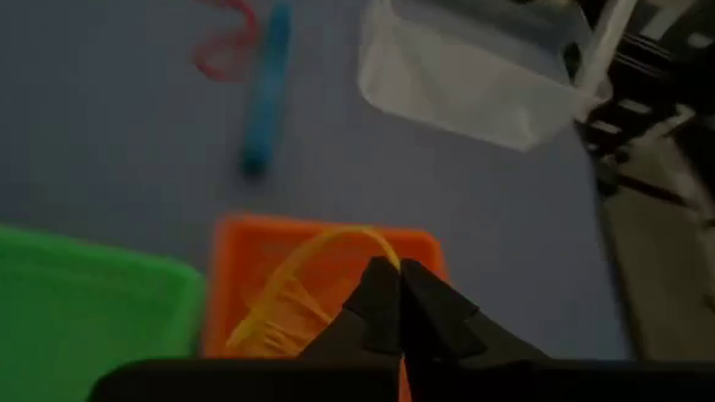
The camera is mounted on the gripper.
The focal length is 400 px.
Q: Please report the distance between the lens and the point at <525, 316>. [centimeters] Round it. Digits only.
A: 28
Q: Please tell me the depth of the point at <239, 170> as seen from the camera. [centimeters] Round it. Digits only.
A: 26
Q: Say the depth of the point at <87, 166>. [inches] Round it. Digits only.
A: 9
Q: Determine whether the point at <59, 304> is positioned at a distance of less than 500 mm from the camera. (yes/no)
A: Yes.
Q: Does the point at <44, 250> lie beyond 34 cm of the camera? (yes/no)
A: No.
